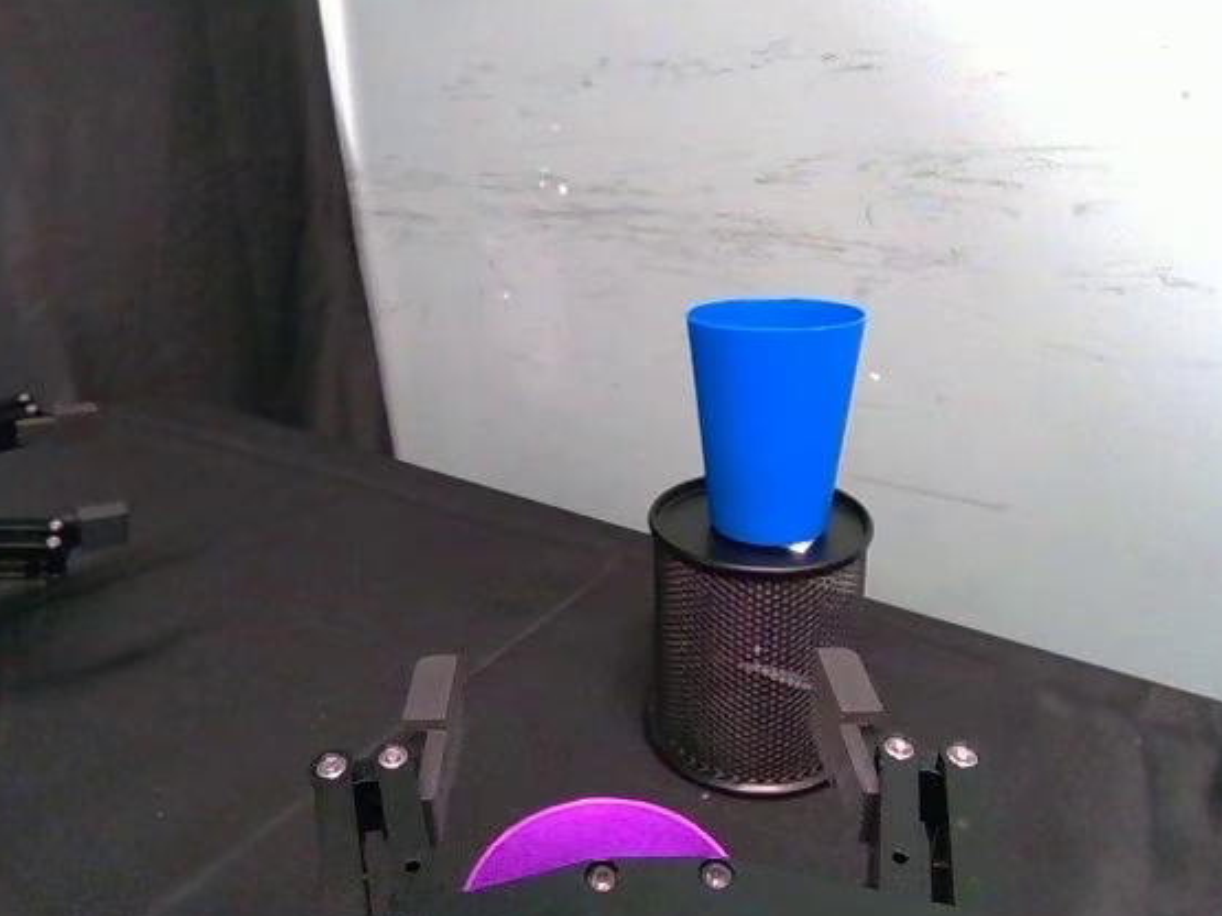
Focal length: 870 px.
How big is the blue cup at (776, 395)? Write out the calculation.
True span ~ 9.4 cm
Edges: (776, 300), (776, 544)
Span in pixels = 544 - 300 = 244 px
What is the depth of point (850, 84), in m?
0.65
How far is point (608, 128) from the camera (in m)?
0.80
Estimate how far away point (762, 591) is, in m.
0.30
